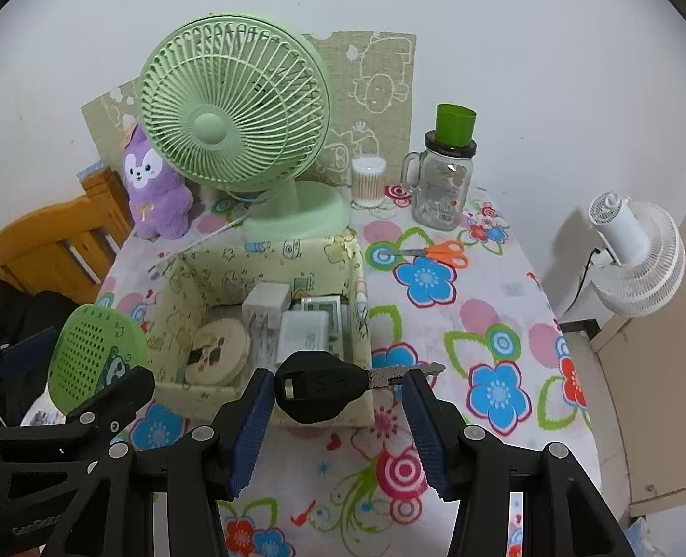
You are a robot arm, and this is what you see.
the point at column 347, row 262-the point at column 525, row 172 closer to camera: point at column 347, row 262
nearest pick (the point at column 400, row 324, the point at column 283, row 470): point at column 283, row 470
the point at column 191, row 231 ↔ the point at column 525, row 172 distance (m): 0.656
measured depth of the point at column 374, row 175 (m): 0.432
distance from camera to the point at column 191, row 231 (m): 0.467
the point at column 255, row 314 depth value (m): 0.275
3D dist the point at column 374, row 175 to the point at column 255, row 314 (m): 0.280
